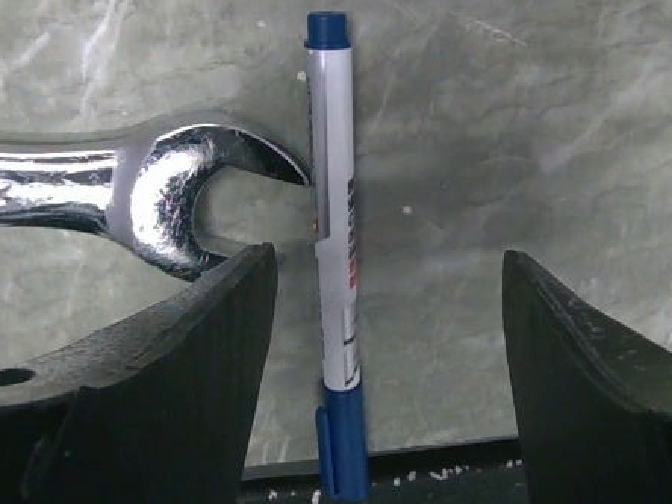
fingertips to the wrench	7 cm
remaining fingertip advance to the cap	4 cm
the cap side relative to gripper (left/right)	left
